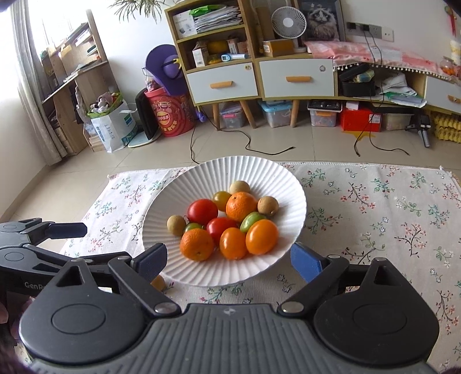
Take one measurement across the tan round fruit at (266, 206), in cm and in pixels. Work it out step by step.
Real size: about 2.5 cm
Endpoints: (257, 206), (278, 206)
Size in pixels = 278 - 257 = 21 px
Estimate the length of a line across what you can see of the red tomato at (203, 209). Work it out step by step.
Real size: about 3.8 cm
Endpoints: (189, 221), (213, 202)
Size in pixels = sqrt((213 - 189)^2 + (221 - 202)^2) = 31 px
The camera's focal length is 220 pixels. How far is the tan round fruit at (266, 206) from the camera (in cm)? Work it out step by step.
Depth = focal length * real size / size in pixels = 220 * 2.5 / 21 = 26.2 cm
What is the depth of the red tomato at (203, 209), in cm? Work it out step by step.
Depth = focal length * real size / size in pixels = 220 * 3.8 / 31 = 27.0 cm
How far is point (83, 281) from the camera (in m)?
0.061
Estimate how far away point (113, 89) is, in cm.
143.5
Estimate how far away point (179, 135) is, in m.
1.319
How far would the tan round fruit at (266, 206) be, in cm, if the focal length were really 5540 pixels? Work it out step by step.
Depth = focal length * real size / size in pixels = 5540 * 2.5 / 21 = 659.5 cm
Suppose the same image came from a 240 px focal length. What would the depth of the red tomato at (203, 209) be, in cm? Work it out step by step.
Depth = focal length * real size / size in pixels = 240 * 3.8 / 31 = 29.4 cm
